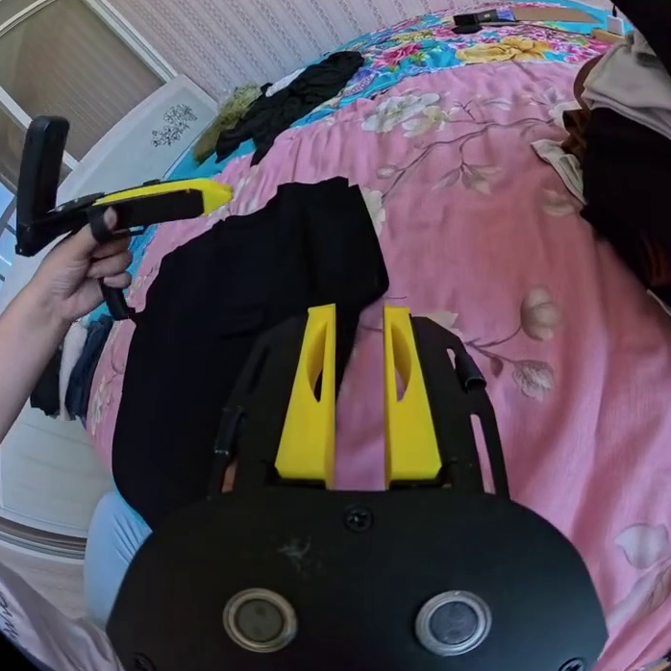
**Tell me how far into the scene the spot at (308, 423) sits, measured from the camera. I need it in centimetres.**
Measured from the camera, the spot at (308, 423) is 7.3 cm away.

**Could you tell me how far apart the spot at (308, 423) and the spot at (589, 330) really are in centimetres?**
The estimated distance from the spot at (589, 330) to the spot at (308, 423) is 15.8 cm.

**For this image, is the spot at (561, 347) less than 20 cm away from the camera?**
Yep

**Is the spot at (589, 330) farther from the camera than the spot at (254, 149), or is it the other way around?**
Between the spot at (589, 330) and the spot at (254, 149), the object deeper in the scene is the spot at (254, 149).

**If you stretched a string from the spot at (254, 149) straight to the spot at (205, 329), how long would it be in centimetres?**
In the real scene, the spot at (254, 149) and the spot at (205, 329) are separated by 50.8 cm, point to point.

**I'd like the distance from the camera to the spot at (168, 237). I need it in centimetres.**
Along the camera's viewing axis, the spot at (168, 237) is 59.0 cm out.

